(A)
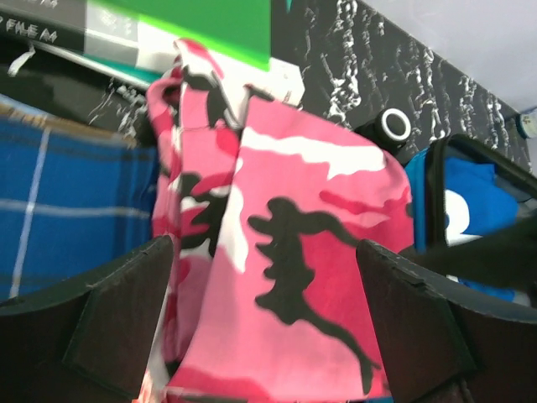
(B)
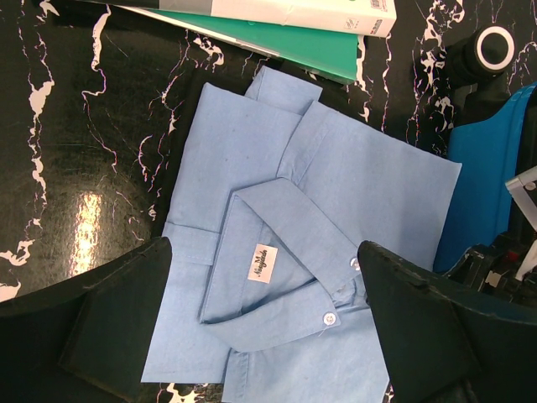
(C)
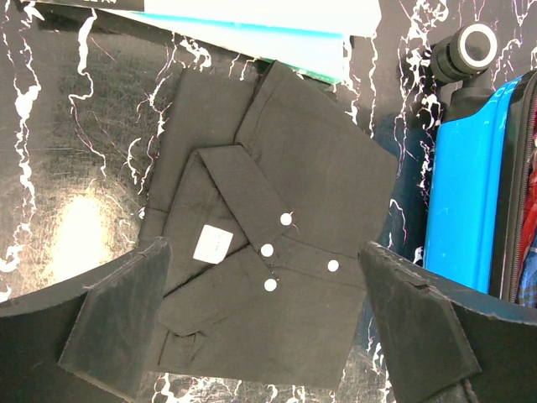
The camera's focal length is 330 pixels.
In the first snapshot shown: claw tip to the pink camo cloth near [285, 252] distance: 116 millimeters
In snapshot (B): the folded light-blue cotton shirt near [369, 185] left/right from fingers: right: 100 millimeters
